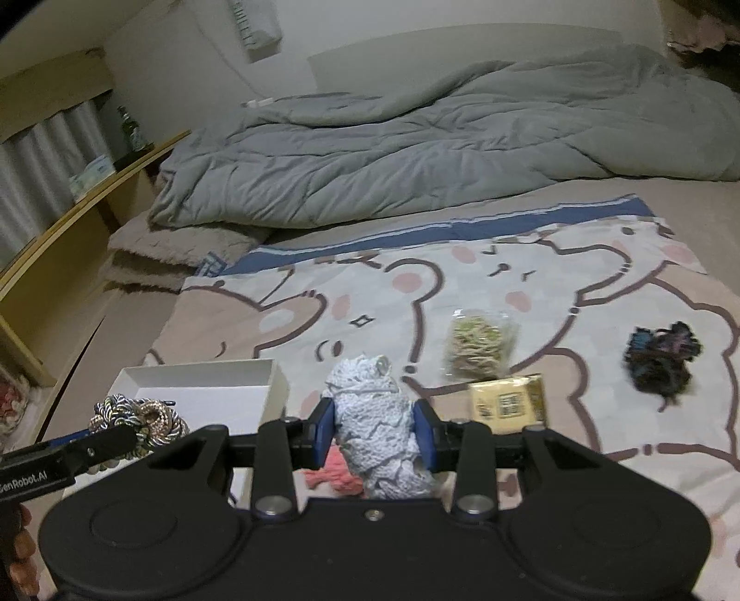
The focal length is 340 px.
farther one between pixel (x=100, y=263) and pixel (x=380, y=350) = Pixel (x=100, y=263).
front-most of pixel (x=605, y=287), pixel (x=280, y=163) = Pixel (x=605, y=287).
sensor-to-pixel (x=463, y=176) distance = 665 millimetres.
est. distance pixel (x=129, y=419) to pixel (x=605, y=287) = 537 millimetres.
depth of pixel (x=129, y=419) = 187 millimetres.
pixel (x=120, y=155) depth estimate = 1022 millimetres.
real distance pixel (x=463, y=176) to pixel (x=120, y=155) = 1356 millimetres.
